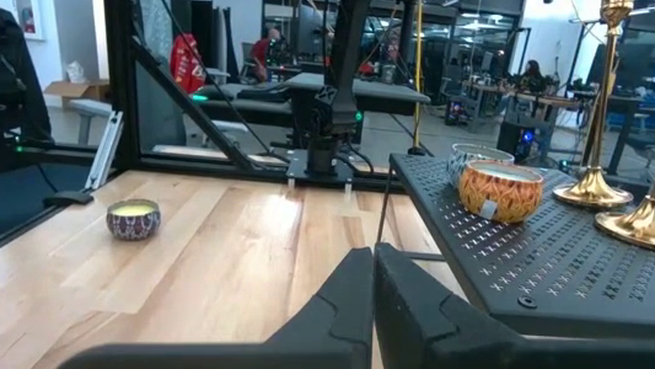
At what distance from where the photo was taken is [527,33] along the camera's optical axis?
400.2cm

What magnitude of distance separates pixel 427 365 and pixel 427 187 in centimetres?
31.1

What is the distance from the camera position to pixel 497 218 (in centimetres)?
29.7

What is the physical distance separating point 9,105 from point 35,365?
0.630 m

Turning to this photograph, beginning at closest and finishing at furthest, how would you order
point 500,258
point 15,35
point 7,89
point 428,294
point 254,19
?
point 428,294 → point 500,258 → point 7,89 → point 15,35 → point 254,19

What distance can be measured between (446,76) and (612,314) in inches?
169.54

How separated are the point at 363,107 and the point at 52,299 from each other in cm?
101.6

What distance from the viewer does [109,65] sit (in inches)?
27.35

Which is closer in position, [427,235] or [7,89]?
[427,235]

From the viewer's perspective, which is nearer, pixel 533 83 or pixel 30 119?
pixel 30 119

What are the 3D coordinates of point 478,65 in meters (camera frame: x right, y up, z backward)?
(1.604, 1.257, -4.187)

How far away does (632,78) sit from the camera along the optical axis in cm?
387.5

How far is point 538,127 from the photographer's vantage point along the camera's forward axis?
11.529ft

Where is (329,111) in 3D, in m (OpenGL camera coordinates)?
(0.005, 0.127, -0.697)

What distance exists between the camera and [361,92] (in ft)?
4.037

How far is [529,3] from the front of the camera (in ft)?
13.164

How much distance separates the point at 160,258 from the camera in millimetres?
468

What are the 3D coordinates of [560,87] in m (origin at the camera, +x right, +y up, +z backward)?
(2.263, 0.935, -3.785)

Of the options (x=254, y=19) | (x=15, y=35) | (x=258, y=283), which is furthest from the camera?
(x=254, y=19)

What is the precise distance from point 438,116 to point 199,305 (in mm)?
4236

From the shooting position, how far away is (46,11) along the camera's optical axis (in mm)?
3093

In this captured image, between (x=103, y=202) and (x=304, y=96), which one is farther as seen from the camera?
(x=304, y=96)

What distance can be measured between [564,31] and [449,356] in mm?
4782
